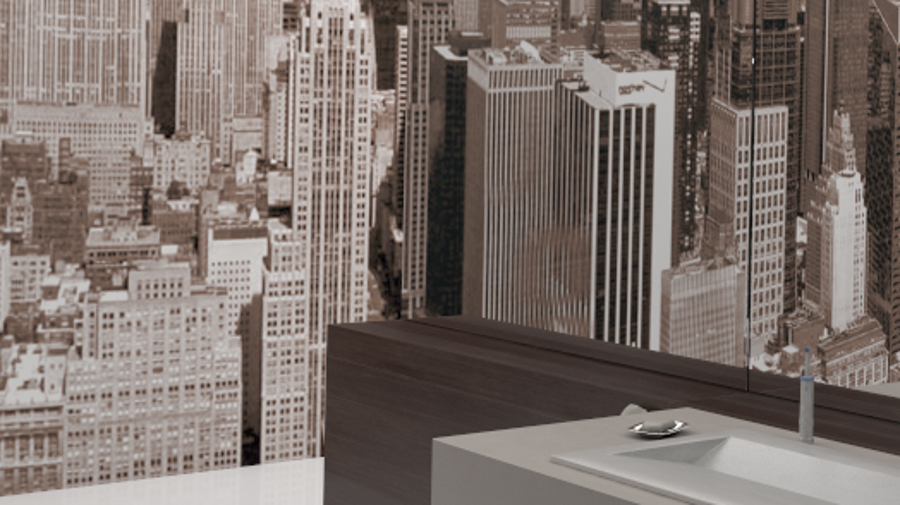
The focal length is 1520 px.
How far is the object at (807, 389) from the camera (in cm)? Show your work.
Endpoints: (806, 347), (806, 443)
True span ≈ 13.3 cm
Span in pixels = 443 − 347 = 96 px
Depth = focal length × true span / span in pixels = 1520 × 13.3 / 96 = 210.6 cm
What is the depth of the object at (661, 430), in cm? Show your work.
Endpoints: (631, 431), (686, 427)
True span ≈ 7.8 cm
Span in pixels = √((686 − 631)² + (431 − 427)²) = 55 px
Depth = focal length × true span / span in pixels = 1520 × 7.8 / 55 = 215.6 cm
